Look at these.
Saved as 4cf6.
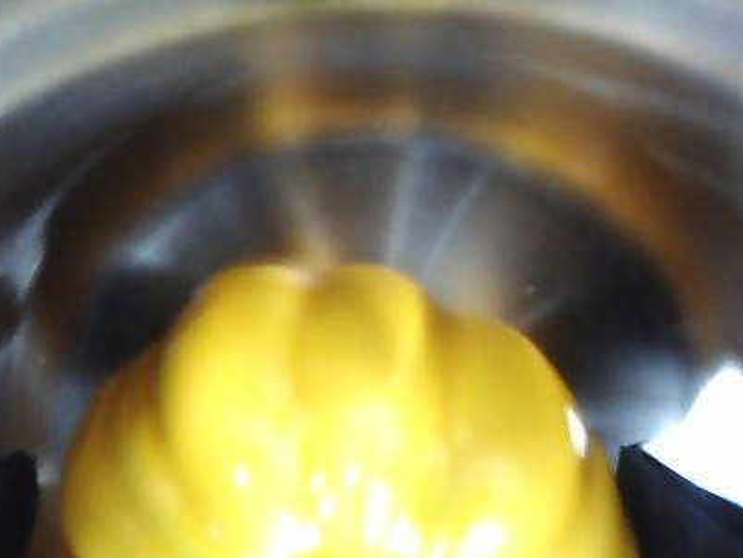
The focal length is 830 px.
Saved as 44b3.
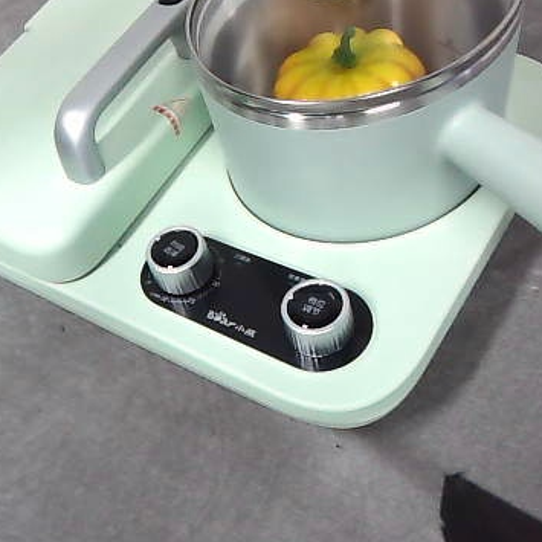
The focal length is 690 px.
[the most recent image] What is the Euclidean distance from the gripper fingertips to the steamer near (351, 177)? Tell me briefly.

About 23.6 centimeters from the steamer near (351, 177).

